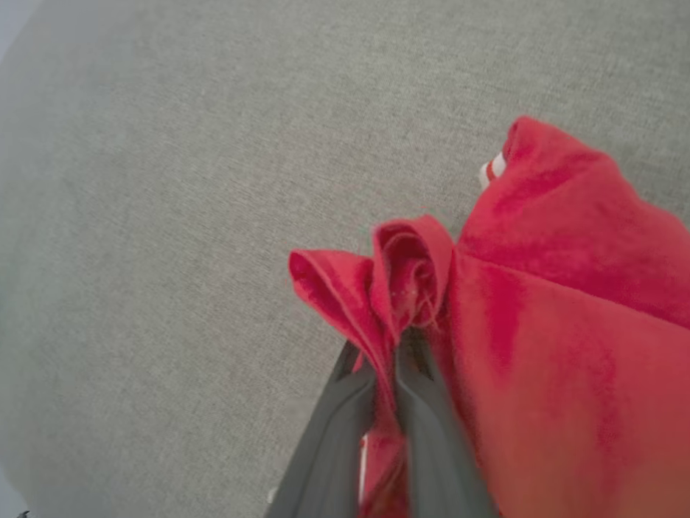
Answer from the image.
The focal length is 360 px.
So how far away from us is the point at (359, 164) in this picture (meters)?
0.167

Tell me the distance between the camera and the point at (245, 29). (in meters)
0.251

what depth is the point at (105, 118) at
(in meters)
0.294

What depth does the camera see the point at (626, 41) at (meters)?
0.134

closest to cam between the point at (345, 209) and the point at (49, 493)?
point at (345, 209)

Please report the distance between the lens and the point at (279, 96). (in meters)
0.209

